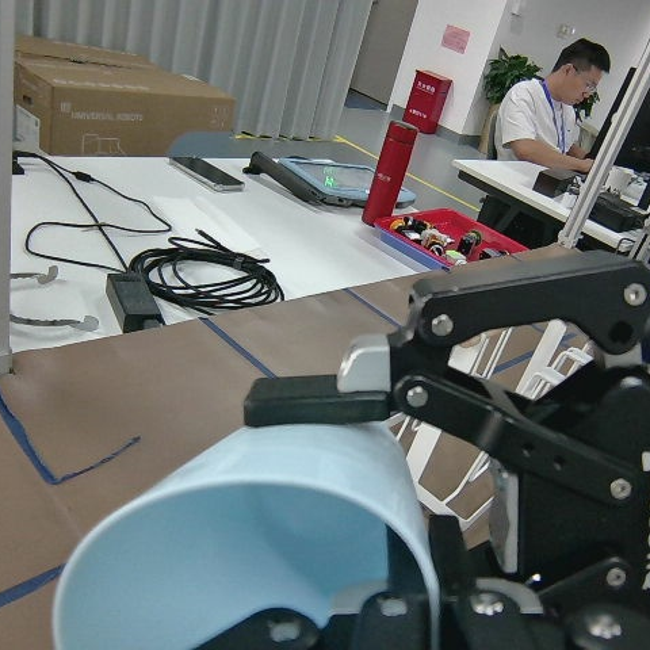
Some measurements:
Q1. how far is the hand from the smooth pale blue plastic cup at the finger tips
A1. 4.8 cm

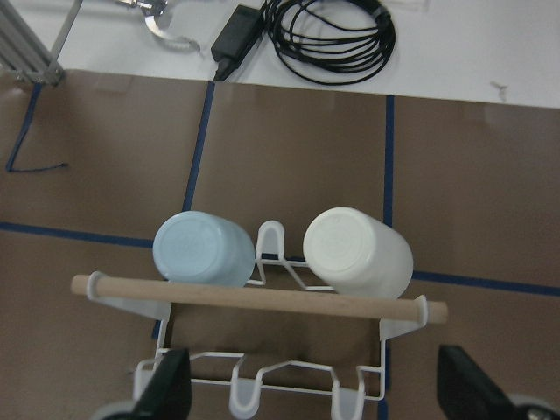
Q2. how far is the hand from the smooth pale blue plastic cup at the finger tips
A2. 16.1 cm

